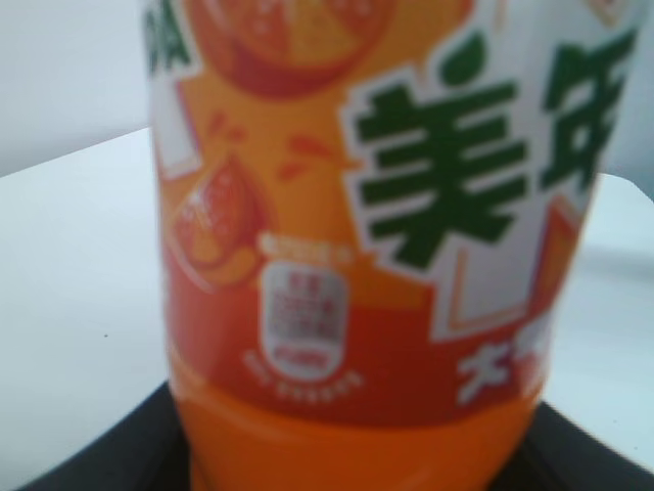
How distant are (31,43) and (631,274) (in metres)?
0.572

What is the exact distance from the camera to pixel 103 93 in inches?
24.02

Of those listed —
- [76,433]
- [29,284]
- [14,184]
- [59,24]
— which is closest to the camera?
[76,433]

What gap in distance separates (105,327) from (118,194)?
0.168 meters

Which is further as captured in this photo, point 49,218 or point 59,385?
point 49,218

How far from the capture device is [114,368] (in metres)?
0.206

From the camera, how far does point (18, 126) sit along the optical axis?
515 mm

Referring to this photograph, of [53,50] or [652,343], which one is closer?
[652,343]

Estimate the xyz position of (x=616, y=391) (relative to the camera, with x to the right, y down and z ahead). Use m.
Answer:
(0.127, 0.071, 0.222)

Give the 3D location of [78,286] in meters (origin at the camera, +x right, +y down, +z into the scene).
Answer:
(-0.127, 0.030, 0.258)

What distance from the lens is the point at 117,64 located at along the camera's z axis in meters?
0.619

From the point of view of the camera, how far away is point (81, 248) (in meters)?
0.295

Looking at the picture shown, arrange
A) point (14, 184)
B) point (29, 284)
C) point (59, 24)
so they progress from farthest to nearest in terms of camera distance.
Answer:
1. point (59, 24)
2. point (14, 184)
3. point (29, 284)

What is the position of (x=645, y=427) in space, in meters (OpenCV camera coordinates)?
(0.128, 0.080, 0.204)

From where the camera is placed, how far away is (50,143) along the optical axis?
0.547m

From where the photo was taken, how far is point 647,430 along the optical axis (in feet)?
0.662

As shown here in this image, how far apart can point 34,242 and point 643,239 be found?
413 millimetres

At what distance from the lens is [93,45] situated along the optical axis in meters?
0.583

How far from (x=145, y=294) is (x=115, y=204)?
125 millimetres

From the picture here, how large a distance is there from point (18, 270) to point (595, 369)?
0.956ft

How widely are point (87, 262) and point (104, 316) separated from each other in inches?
2.26

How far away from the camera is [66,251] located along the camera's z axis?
0.951ft

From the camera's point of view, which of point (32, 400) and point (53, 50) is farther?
point (53, 50)
